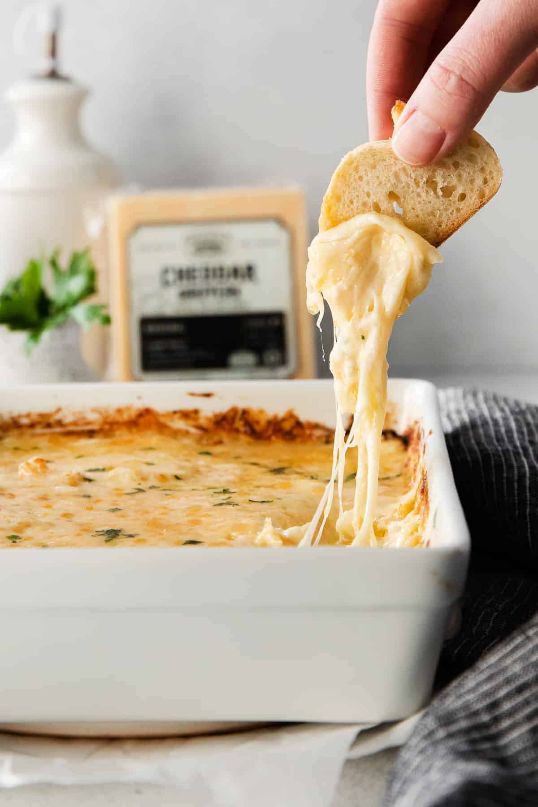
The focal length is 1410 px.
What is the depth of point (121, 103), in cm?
82.2
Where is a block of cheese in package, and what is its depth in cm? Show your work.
Location: (210, 285)
Opposite edges: (110, 270), (303, 298)
Apparent size = sqrt((303 - 110)^2 + (298 - 270)^2) = 195 px
Actual size ≈ 9.9 cm
Distance from the camera = focal length * actual size / apparent size = 1410 * 9.9 / 195 = 71.6 cm
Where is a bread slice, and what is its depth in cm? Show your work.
Location: (413, 186)
Opposite edges: (326, 193), (500, 180)
Apparent size = sqrt((500 - 326)^2 + (193 - 180)^2) = 174 px
Actual size ≈ 5.4 cm
Distance from the camera = focal length * actual size / apparent size = 1410 * 5.4 / 174 = 43.8 cm
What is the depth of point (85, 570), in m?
0.36
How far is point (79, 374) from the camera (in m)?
0.71
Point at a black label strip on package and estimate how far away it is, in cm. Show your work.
Location: (214, 342)
Opposite edges: (141, 344), (284, 339)
Apparent size = sqrt((284 - 141)^2 + (344 - 339)^2) = 143 px
Actual size ≈ 7.3 cm
Distance from the camera = focal length * actual size / apparent size = 1410 * 7.3 / 143 = 72.0 cm
